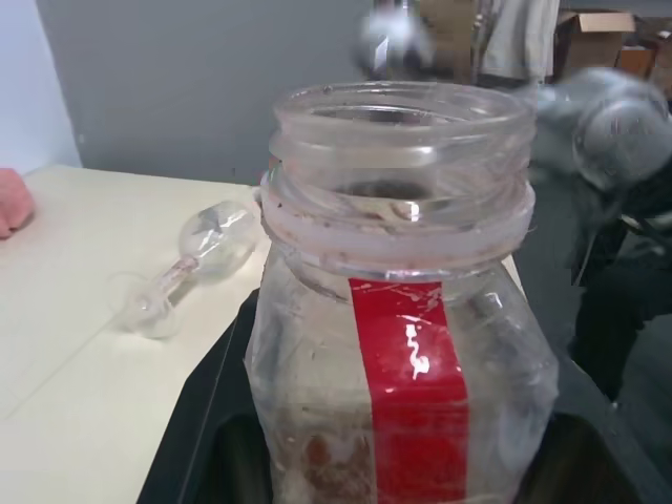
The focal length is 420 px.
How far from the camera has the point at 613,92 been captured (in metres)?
0.254

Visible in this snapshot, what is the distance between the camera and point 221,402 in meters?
0.061

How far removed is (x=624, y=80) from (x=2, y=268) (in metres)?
0.582

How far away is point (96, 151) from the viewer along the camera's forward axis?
77.4 centimetres

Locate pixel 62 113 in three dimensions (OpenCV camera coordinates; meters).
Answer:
(-0.493, -0.253, 0.733)

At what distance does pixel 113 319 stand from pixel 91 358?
1.82 inches

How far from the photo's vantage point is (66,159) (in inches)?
29.79

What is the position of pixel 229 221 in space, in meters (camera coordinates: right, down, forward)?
(-0.111, -0.035, 0.428)

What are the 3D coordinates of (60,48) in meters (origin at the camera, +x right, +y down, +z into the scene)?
(-0.469, -0.349, 0.691)

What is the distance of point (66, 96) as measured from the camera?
72.9cm

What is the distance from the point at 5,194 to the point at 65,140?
0.308 metres

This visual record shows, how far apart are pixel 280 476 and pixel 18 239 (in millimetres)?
576

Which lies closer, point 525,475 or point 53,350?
point 525,475

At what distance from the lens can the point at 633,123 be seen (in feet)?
0.828

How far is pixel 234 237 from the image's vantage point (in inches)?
16.94

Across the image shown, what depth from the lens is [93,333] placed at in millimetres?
355

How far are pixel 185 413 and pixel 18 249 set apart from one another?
1.773ft

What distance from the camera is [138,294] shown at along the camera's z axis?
0.356 metres

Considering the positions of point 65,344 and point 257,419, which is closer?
point 257,419

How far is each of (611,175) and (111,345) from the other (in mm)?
402

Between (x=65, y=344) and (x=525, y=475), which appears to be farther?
(x=65, y=344)
